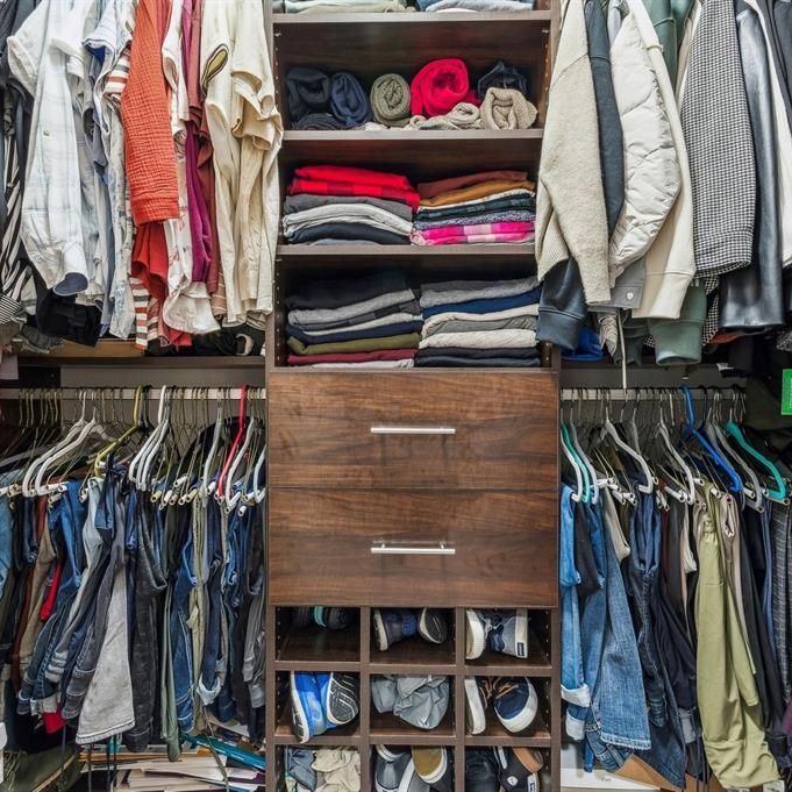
Estimate, in the real 3D scene, the distance from the metal closet rod seen at (130, 392) to the clothes hanger seen at (707, 447). Give it in metres. Number only.

1.42

